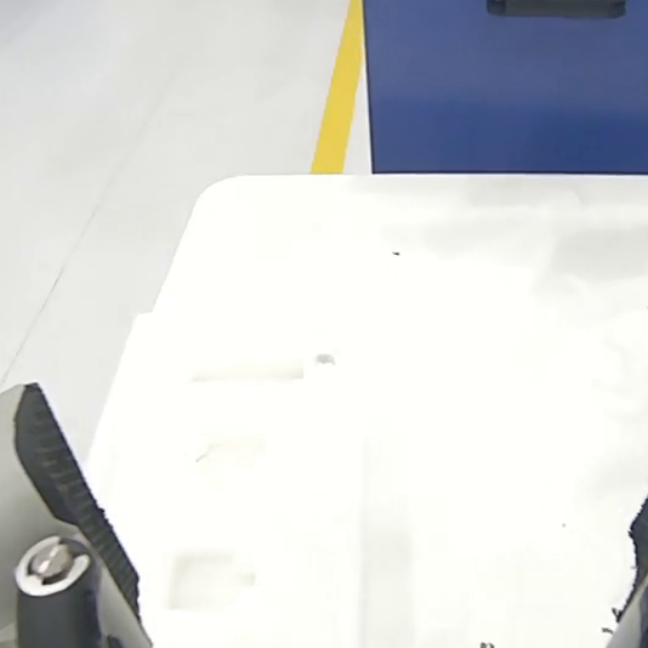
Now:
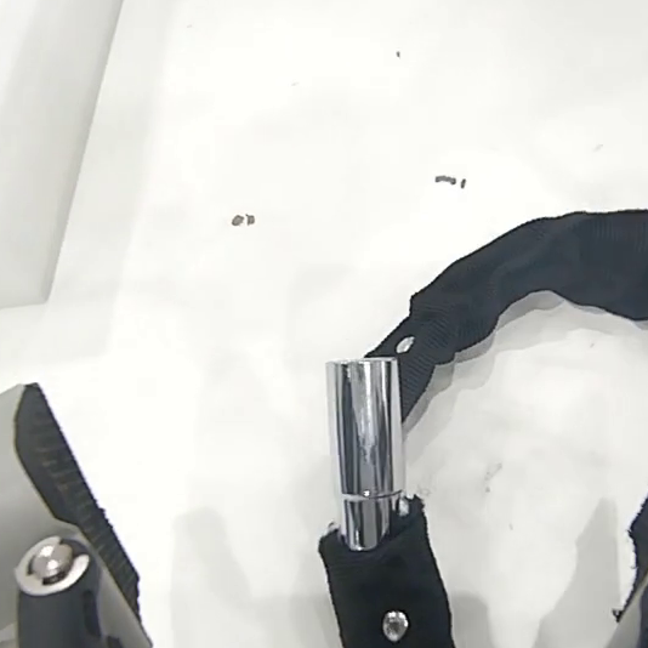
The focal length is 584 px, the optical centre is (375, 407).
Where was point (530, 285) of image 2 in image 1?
out of view
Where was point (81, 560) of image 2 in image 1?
on the gripper
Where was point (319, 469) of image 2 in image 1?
out of view
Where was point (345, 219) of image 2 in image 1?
out of view
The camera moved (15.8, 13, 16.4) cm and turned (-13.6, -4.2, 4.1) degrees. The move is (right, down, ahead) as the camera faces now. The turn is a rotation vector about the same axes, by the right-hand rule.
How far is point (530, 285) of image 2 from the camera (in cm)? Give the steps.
Same point in image 1: out of view, so can't triangulate
Depth ≈ 17.8 cm
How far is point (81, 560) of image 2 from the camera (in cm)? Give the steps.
Same point in image 1: it moves with the camera, so can't triangulate
Depth ≈ 8.2 cm
